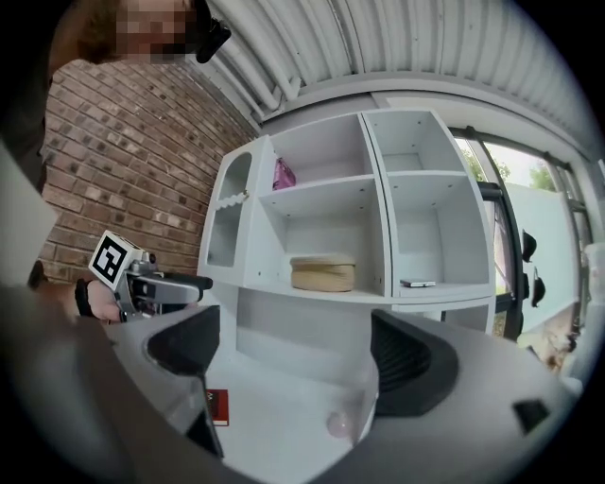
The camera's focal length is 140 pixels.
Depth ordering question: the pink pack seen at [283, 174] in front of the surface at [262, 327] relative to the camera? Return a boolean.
True
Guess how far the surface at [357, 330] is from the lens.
~55.1 centimetres.
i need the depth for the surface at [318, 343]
~59.8 centimetres.
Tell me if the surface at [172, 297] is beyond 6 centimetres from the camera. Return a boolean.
True
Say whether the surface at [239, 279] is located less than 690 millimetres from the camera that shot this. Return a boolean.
True
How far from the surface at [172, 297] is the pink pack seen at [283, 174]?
~61.4 centimetres.
